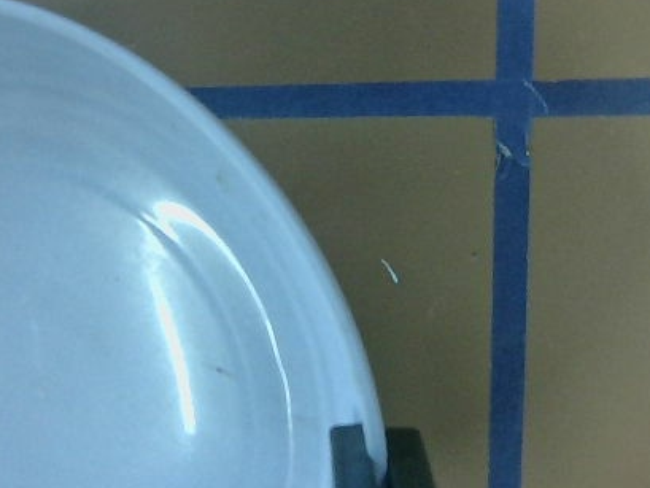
dist the spot at pixel (x=54, y=23) to the spot at pixel (x=296, y=350) (centimeters): 9.5
dist the spot at pixel (x=491, y=407) to the spot at pixel (x=401, y=301) (centimeters): 4.3
dist the spot at pixel (x=337, y=471) to the spot at pixel (x=572, y=193) (centimeters): 11.0
larger camera distance the spot at pixel (x=491, y=407) or the spot at pixel (x=296, y=350): spot at pixel (x=491, y=407)
